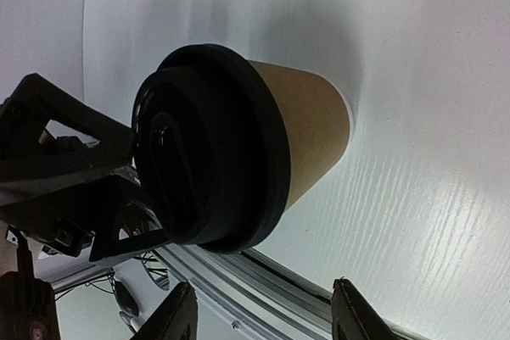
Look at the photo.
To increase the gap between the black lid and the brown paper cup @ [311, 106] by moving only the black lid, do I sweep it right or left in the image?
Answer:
Left
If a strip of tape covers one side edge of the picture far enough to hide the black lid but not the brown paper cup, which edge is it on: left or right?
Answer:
Left
